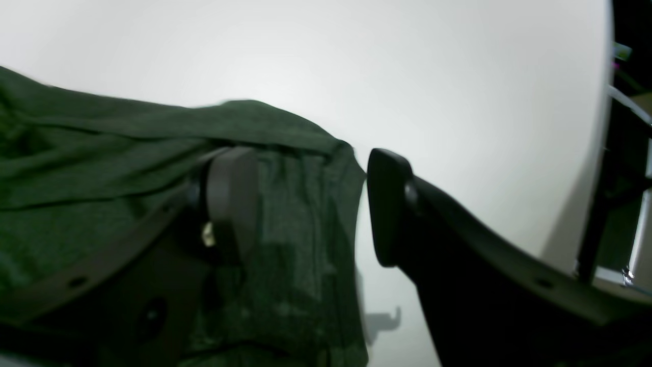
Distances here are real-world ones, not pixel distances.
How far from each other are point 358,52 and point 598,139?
0.833 ft

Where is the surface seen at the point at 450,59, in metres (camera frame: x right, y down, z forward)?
(0.105, -0.105, 0.235)

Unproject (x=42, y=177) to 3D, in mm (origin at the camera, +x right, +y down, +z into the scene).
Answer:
(-183, -4, 177)

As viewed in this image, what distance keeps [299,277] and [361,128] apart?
0.123 meters

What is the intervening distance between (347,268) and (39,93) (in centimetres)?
23.8

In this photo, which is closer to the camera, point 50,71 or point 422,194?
point 422,194

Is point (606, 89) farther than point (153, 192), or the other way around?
point (606, 89)

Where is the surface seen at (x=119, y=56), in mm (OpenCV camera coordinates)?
(-139, -85, 186)

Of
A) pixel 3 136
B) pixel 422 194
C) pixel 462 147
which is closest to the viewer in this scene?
pixel 422 194

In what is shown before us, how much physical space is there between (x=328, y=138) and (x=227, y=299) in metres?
0.136

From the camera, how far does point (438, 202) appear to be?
0.253 feet

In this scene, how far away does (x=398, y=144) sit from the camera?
0.744ft

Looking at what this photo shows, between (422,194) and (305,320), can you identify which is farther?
(305,320)

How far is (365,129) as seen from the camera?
0.221 meters

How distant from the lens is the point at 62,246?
176 millimetres

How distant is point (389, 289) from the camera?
22.9 cm

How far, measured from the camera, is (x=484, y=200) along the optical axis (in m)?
0.243

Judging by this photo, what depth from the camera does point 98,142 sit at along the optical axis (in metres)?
0.183

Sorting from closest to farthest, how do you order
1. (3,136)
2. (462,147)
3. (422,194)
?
(422,194)
(3,136)
(462,147)

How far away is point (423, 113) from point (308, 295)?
0.171 meters

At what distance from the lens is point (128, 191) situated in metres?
0.175

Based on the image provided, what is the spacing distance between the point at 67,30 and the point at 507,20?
342 millimetres

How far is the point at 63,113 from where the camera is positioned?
7.09 inches
